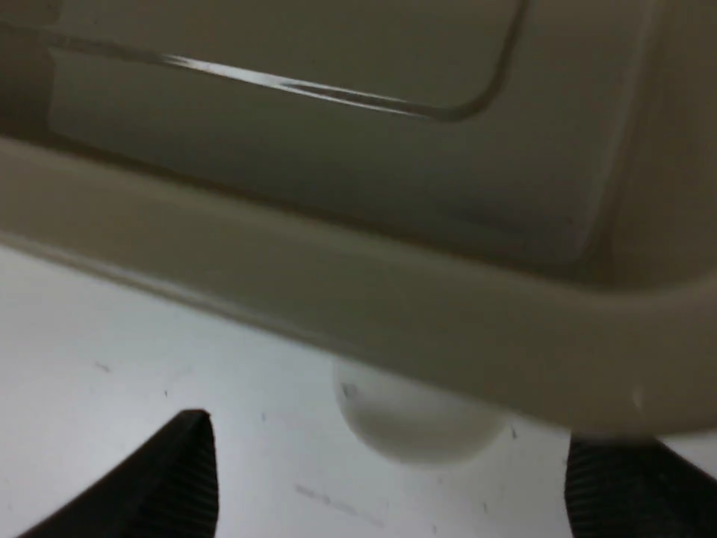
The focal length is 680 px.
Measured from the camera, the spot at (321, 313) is 3 inches away.
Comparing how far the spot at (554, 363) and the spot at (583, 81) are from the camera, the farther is the spot at (583, 81).
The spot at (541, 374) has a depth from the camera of 3 inches.
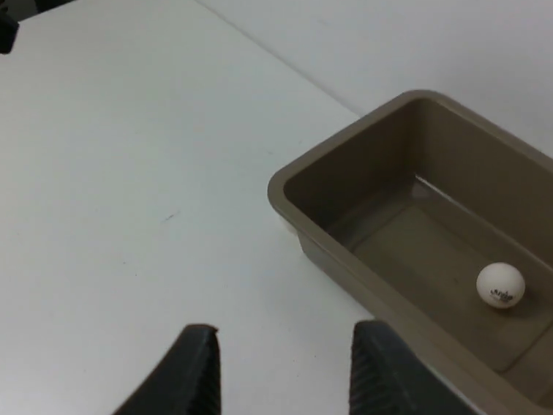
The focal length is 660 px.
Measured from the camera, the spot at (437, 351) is 20 inches away.
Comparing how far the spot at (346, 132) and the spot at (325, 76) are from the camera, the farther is the spot at (325, 76).
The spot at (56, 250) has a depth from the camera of 25 inches.
